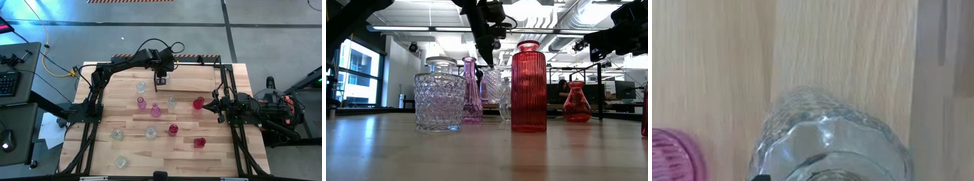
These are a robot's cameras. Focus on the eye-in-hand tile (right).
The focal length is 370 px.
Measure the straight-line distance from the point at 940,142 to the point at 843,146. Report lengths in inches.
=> 6.6 in
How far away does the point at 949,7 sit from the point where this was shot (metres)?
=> 0.277 m
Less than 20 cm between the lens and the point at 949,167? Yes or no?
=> No
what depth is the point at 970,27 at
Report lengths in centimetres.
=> 27.4 cm
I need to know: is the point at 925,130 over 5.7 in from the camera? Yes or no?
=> Yes
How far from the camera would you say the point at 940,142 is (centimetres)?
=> 26.7 cm
